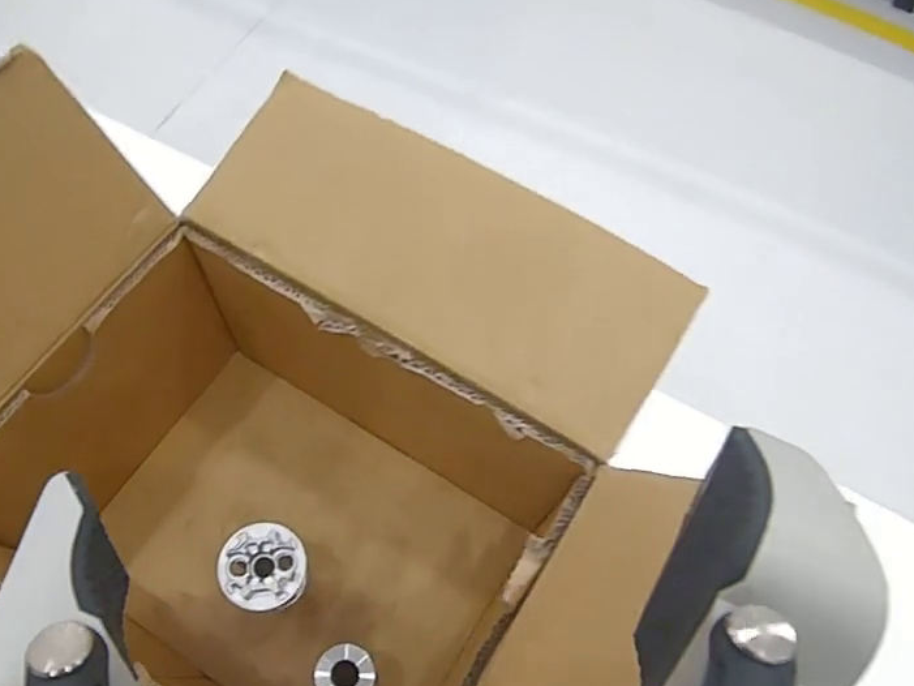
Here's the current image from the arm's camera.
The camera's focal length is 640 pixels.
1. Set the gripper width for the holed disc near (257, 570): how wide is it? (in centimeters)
5.8 cm
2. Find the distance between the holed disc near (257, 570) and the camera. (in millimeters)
415 mm
